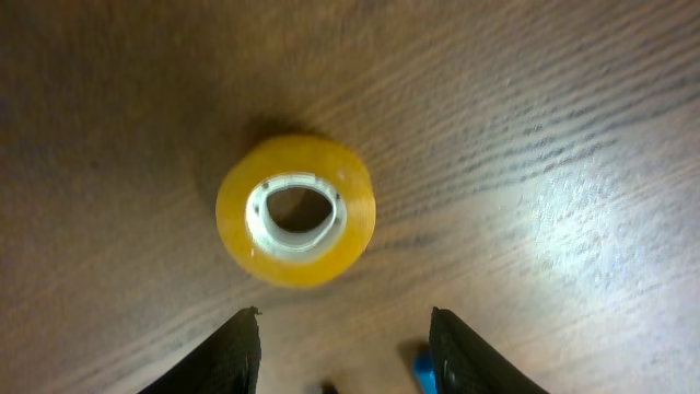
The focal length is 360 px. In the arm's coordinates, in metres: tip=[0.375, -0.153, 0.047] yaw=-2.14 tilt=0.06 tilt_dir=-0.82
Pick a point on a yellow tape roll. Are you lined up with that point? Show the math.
Yellow tape roll: at (292, 258)
Where the gripper would land: (345, 253)
Offset right in the picture ≈ -0.019 m
Offset up in the picture ≈ -0.003 m
Picture right, in the arm's axes = (cos(yaw), sin(yaw)) = (cos(-2.14), sin(-2.14)) = (-0.539, -0.842)
Picture up, in the arm's axes = (-sin(yaw), cos(yaw)) = (0.842, -0.539)
Move = offset right * picture right + offset up * picture up = -0.019 * (-0.539, -0.842) + (-0.003) * (0.842, -0.539) = (0.008, 0.018) m
New position = tip + move = (0.375, -0.153) + (0.008, 0.018) = (0.383, -0.135) m
Distance to move = sqrt(0.008^2 + 0.018^2) = 0.01970 m
Lined up (within 0.02 m)? 0.01970 < 0.02, so yes
